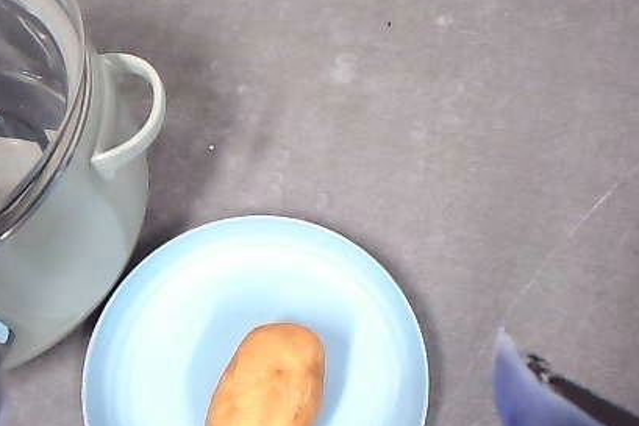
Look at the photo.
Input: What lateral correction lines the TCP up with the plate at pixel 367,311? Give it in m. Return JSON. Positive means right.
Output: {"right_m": 0.071}
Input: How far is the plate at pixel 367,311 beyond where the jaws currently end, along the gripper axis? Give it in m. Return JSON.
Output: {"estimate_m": 0.271}
